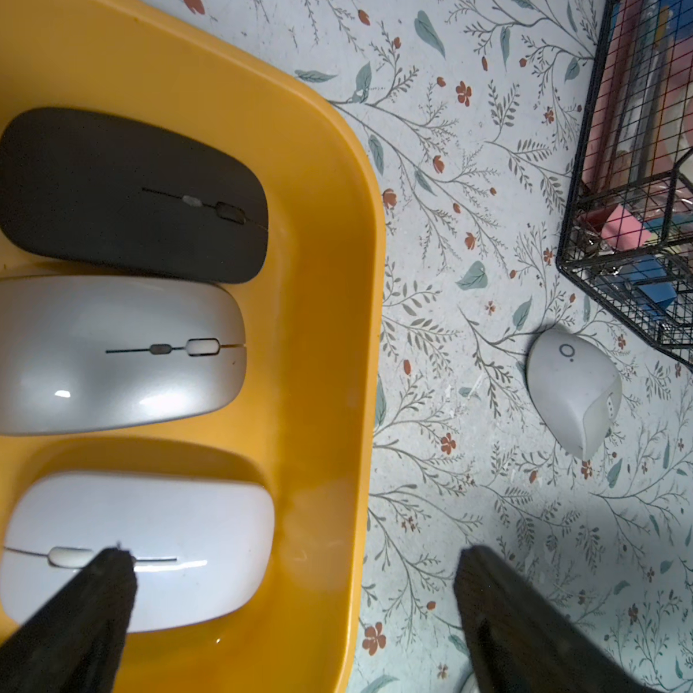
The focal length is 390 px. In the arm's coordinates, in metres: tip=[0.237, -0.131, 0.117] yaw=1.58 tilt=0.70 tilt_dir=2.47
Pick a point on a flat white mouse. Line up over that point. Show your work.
Flat white mouse: pixel (156, 528)
Going straight down, the gripper lands at: (203, 484)
Gap right in the image ≈ -0.019 m
Gap up in the image ≈ -0.013 m
Image right, in the arm's axes = (cos(yaw), sin(yaw)) = (cos(1.58), sin(1.58)) = (-0.009, 1.000)
Image up, in the arm's axes = (-sin(yaw), cos(yaw)) = (-1.000, -0.009)
Move = gap right × image right + gap up × image up = -0.019 × (-0.009, 1.000) + (-0.013) × (-1.000, -0.009) = (0.013, -0.019) m
Target = tip + move = (0.237, -0.131) + (0.013, -0.019) = (0.250, -0.150) m
Distance to move = √(0.013² + (-0.019)²) = 0.023 m
Lined up before the move (within 0.02 m)? 0.023 ≥ 0.02, so no
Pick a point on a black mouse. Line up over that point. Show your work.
Black mouse: pixel (125, 192)
Going straight down, the gripper lands at: (203, 484)
Gap right in the image ≈ -0.033 m
Gap up in the image ≈ 0.110 m
Image right, in the arm's axes = (cos(yaw), sin(yaw)) = (cos(1.58), sin(1.58)) = (-0.009, 1.000)
Image up, in the arm's axes = (-sin(yaw), cos(yaw)) = (-1.000, -0.009)
Move = gap right × image right + gap up × image up = -0.033 × (-0.009, 1.000) + 0.110 × (-1.000, -0.009) = (-0.110, -0.034) m
Target = tip + move = (0.237, -0.131) + (-0.110, -0.034) = (0.127, -0.165) m
Distance to move = √((-0.110)² + (-0.034)²) = 0.115 m
Lined up before the move (within 0.02 m)? 0.115 ≥ 0.02, so no
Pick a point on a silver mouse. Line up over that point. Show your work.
Silver mouse: pixel (96, 353)
Going straight down, the gripper lands at: (203, 484)
Gap right in the image ≈ -0.042 m
Gap up in the image ≈ 0.051 m
Image right, in the arm's axes = (cos(yaw), sin(yaw)) = (cos(1.58), sin(1.58)) = (-0.009, 1.000)
Image up, in the arm's axes = (-sin(yaw), cos(yaw)) = (-1.000, -0.009)
Move = gap right × image right + gap up × image up = -0.042 × (-0.009, 1.000) + 0.051 × (-1.000, -0.009) = (-0.051, -0.042) m
Target = tip + move = (0.237, -0.131) + (-0.051, -0.042) = (0.186, -0.173) m
Distance to move = √((-0.051)² + (-0.042)²) = 0.066 m
Lined up before the move (within 0.02 m)? 0.066 ≥ 0.02, so no
